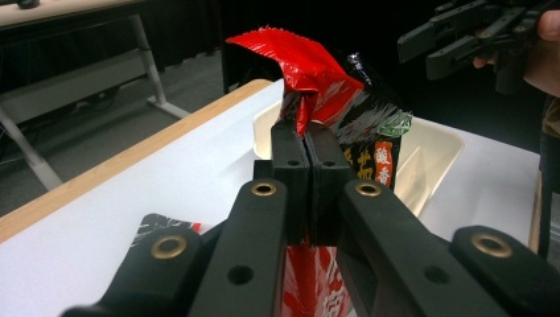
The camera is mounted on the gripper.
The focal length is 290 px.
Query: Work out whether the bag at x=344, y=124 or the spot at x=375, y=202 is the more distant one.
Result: bag at x=344, y=124
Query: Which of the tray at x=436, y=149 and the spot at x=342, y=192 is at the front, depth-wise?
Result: spot at x=342, y=192
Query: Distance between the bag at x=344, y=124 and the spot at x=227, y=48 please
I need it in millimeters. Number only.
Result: 1483
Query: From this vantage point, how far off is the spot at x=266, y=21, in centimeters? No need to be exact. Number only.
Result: 144
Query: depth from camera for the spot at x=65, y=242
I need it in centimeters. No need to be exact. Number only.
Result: 35
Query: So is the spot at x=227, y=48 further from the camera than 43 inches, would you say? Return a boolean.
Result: true
